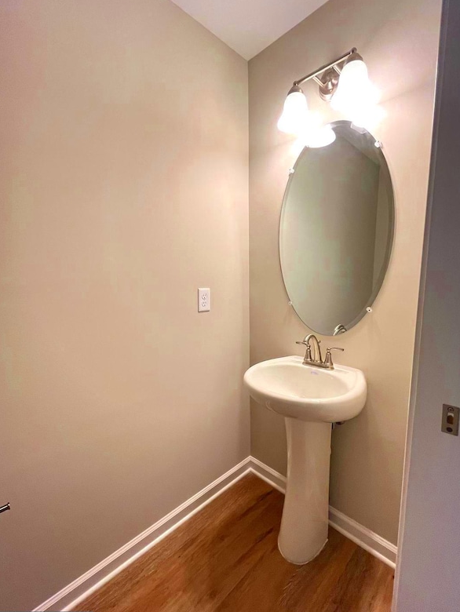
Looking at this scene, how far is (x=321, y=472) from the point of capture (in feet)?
4.12

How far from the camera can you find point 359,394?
43.2 inches

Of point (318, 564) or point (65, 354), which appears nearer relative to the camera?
point (65, 354)

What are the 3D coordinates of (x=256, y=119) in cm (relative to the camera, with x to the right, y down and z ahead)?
(15, -103, 158)

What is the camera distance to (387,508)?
1.22m

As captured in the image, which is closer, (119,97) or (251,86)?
(119,97)

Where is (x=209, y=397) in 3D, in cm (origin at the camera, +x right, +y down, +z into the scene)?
(-11, 51, 156)

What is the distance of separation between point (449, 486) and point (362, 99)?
4.33 ft

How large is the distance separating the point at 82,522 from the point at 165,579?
1.45 feet

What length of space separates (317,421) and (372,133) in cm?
119

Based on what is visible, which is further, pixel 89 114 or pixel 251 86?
pixel 251 86

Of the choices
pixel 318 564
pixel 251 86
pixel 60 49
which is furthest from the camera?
pixel 251 86

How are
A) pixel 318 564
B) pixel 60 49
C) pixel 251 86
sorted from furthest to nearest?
1. pixel 251 86
2. pixel 318 564
3. pixel 60 49

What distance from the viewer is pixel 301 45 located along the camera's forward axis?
1356 mm

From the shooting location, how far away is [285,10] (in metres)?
1.30

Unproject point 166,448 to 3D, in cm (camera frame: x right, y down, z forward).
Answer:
(-31, 71, 138)

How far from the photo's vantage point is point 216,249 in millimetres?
1520

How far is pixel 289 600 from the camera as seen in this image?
1.09 m

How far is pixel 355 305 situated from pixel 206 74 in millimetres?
1328

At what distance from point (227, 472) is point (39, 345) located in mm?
1316

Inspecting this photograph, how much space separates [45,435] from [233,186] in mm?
1439

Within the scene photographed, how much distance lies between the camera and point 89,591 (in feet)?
3.72

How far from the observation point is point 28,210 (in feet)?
3.08
